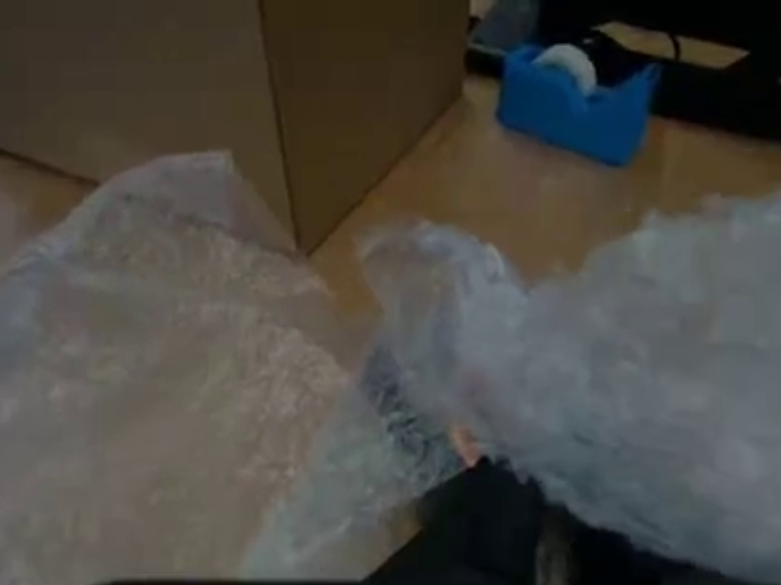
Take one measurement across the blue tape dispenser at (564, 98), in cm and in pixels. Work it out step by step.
Actual size ≈ 11.5 cm
Edge pixels: (502, 85), (645, 117)
Size in pixels = √((645 − 502)² + (117 − 85)²) = 147 px
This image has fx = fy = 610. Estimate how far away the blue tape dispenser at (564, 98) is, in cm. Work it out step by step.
Depth = focal length × actual size ÷ size in pixels = 610 × 11.5 ÷ 147 = 47.7 cm
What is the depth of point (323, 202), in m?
0.375
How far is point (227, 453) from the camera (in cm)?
29.1
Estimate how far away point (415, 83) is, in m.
0.438
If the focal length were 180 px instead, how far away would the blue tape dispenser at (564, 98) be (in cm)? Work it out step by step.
Depth = focal length × actual size ÷ size in pixels = 180 × 11.5 ÷ 147 = 14.1 cm
